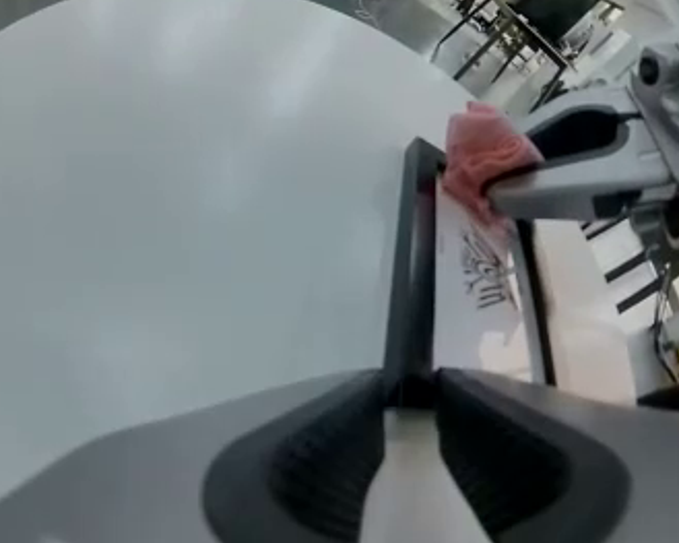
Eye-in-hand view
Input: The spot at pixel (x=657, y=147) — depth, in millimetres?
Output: 101 mm
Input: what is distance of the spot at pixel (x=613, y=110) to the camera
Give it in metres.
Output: 0.125 m
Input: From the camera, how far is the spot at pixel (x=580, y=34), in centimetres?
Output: 138.1 cm
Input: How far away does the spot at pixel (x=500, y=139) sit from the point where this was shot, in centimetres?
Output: 14.7 cm
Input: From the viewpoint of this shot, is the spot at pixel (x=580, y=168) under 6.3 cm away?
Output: no
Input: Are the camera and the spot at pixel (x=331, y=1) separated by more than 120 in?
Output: no
